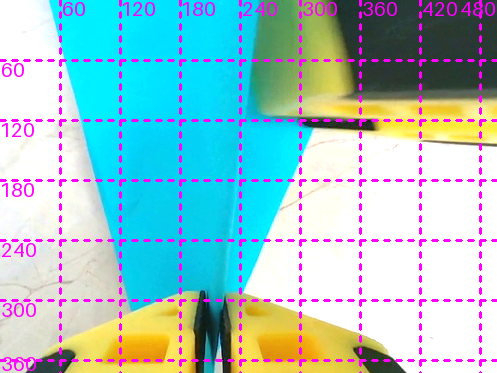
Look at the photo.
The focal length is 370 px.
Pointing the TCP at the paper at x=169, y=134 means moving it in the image up.
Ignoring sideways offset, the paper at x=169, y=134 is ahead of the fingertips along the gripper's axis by 49 millimetres.
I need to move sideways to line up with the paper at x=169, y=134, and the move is 14 millimetres to the left.
